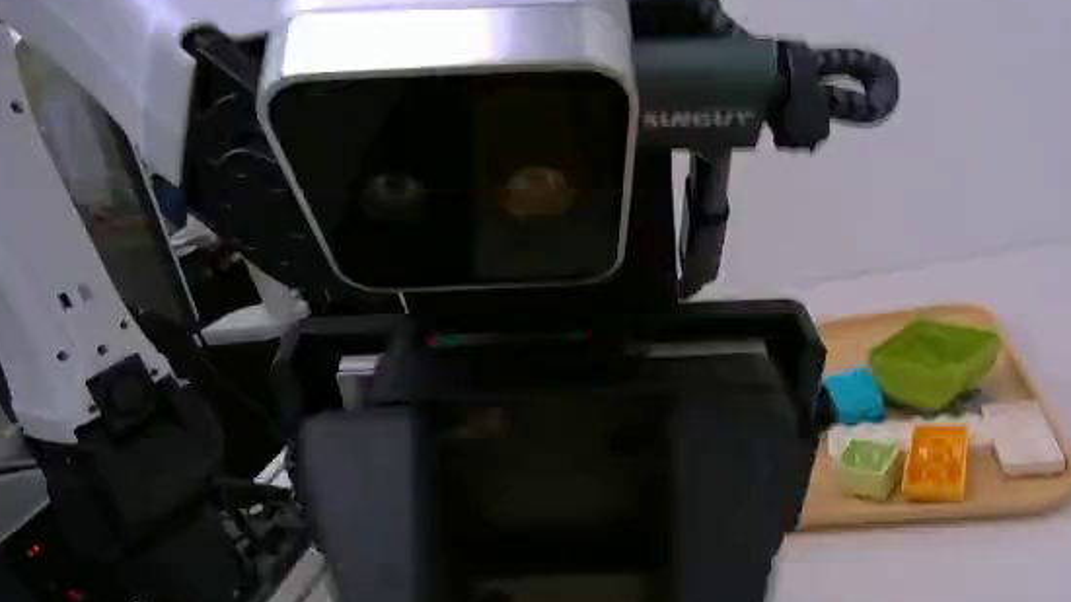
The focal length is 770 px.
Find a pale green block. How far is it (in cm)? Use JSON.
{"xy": [869, 464], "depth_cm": 45.9}
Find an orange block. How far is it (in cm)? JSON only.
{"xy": [935, 474], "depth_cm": 44.1}
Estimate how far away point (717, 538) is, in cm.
11.4
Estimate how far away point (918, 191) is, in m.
0.722
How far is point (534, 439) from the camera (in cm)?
13.3
